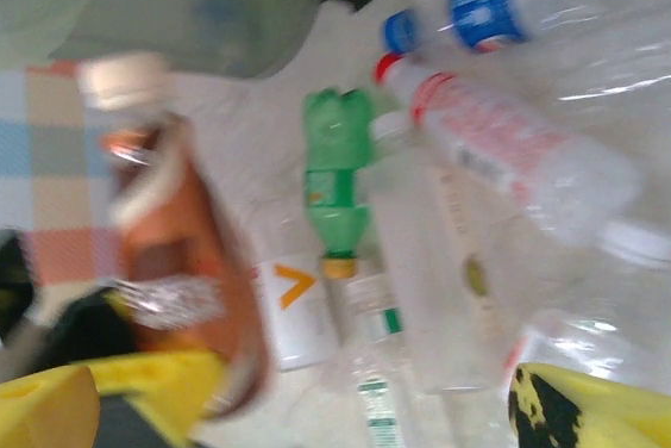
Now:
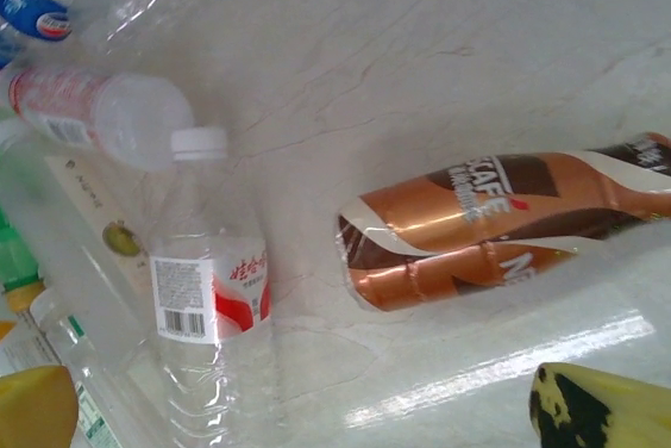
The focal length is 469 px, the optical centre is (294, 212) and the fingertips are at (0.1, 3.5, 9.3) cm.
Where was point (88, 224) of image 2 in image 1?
[449, 248]
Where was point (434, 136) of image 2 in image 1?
out of view
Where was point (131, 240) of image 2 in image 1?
[481, 277]
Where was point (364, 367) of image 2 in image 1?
out of view
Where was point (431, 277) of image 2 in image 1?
out of view
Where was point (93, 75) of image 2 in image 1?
[541, 124]
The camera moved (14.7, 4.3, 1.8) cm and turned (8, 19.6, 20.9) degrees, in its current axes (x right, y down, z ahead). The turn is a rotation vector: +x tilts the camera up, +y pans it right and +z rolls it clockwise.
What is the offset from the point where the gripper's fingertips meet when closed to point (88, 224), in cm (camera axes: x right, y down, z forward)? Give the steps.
Same point in image 1: (449, 248)
Lens distortion: small
With the camera's turn undone = (449, 248) rotated by (-8, -19.6, -20.9) degrees = (301, 283)
Shift in x = 301 - 88 = 213 px
Pixels from centre = 301 - 294 = 7 px
Depth = (focal length · move right - pixels from centre · move ahead) / shift = (469 · 14.7 - 7 · 1.8) / 213 = (6894.3 - 12.6) / 213 = 6881.7 / 213 = 32.3 cm
Right of the camera = (x - centre x) · depth / focal length = (88 - 294) · 32.3 / 469 = -14.2 cm
Down from the camera = (y - centre y) · depth / focal length = (224 - 212) · 32.3 / 469 = 0.8 cm
From the fingertips = (right, down, depth) - fingertips = (-14.2, 0.8, 32.3) - (0.1, 3.5, 9.3) = (-14.3, -2.7, 23.0) cm
Would the fingertips close on that exact spot? no
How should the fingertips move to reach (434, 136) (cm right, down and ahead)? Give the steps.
Same point in image 1: out of view, so can't triangulate
Depth ≈ 24.4 cm
Right of the camera = (x - centre x) · depth / focal length = (434 - 294) · 24.4 / 469 = 7.3 cm
Down from the camera = (y - centre y) · depth / focal length = (136 - 212) · 24.4 / 469 = -4.0 cm
From the fingertips = (right, down, depth) - fingertips = (7.3, -4.0, 24.4) - (0.1, 3.5, 9.3) = (7.2, -7.5, 15.1) cm
Would the fingertips close on that exact spot? no
